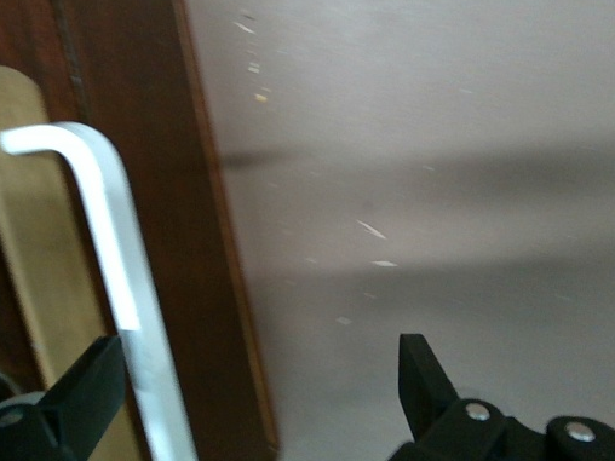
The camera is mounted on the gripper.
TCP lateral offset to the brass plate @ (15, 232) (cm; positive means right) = -7.2
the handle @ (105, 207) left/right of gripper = left
